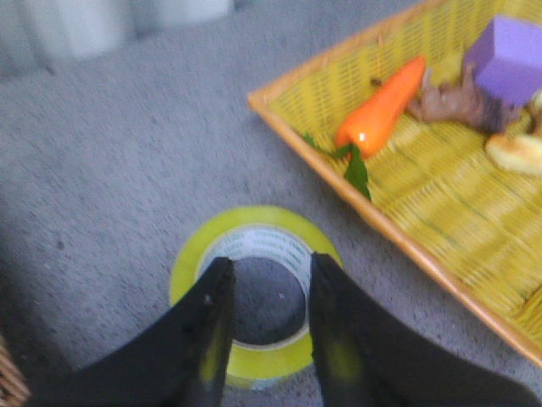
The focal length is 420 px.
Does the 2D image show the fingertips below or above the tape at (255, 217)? below
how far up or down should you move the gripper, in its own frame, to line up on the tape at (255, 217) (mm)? 47 down
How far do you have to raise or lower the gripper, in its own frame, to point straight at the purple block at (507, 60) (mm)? 45 up
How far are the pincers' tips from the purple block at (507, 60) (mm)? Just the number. 373
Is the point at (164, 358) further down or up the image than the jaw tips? down
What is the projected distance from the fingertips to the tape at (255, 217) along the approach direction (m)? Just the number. 0.159
